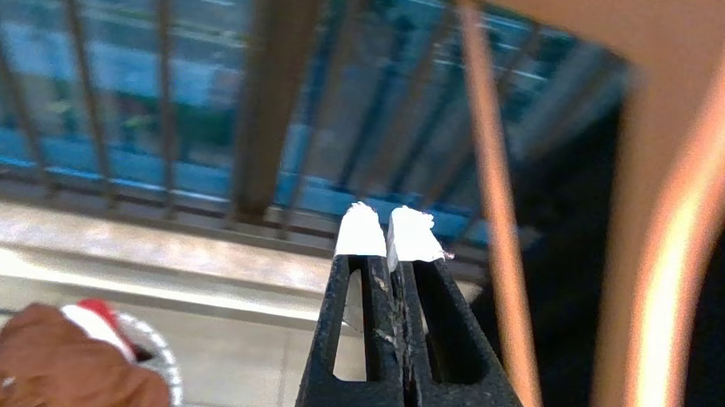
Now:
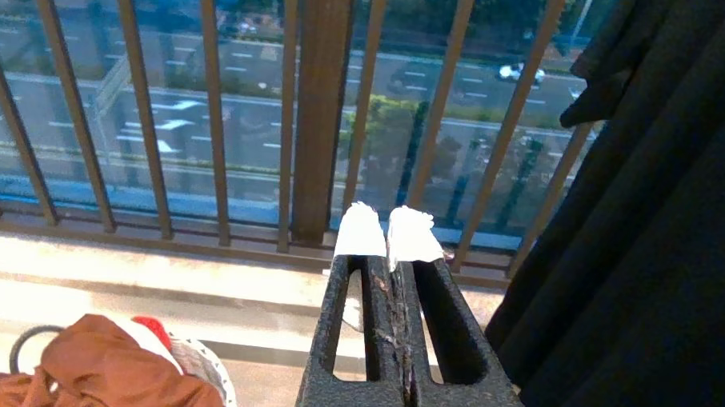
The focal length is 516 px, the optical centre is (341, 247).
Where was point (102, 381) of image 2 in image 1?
[56, 382]
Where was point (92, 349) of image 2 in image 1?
[43, 345]
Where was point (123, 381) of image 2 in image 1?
[76, 381]
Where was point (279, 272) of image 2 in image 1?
[224, 244]
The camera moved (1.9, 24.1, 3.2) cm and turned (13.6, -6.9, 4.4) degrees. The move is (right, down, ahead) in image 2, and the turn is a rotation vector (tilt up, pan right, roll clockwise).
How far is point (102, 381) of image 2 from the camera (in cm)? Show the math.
Match in image 1: (56, 382)
Lens distortion: small
Corrected for the turn = (56, 382) rotated by (-13.6, 6.9, -4.4) degrees = (125, 533)
Parallax in y = 533 - 381 = 152 px
Pixels from centre = 533 - 247 = 286 px
Depth = (focal length · move down - pixels from centre · move ahead) / parallax = (516 · 24.1 - 286 · 3.2) / 152 = (12435.6 - 915.2) / 152 = 11520.4 / 152 = 75.8 cm
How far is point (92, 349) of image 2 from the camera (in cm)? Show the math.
Match in image 1: (43, 345)
Lens distortion: small
Corrected for the turn = (43, 345) rotated by (-13.6, 6.9, -4.4) degrees = (114, 492)
Parallax in y = 492 - 349 = 143 px
Pixels from centre = 492 - 247 = 245 px
Depth = (focal length · move down - pixels from centre · move ahead) / parallax = (516 · 24.1 - 245 · 3.2) / 143 = (12435.6 - 784) / 143 = 11651.6 / 143 = 81.5 cm
